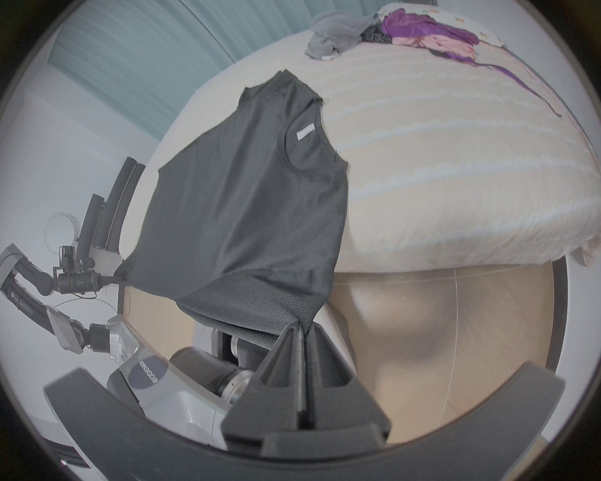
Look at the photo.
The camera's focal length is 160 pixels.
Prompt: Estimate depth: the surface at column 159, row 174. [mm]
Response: 474 mm.

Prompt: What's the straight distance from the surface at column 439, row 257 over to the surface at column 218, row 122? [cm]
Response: 59.6 cm.

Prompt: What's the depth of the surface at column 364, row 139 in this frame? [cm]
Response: 18.6 cm.

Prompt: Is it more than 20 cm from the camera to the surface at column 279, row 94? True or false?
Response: True.

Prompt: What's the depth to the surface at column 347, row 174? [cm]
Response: 18.1 cm.

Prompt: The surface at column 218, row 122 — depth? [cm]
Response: 38.0 cm.

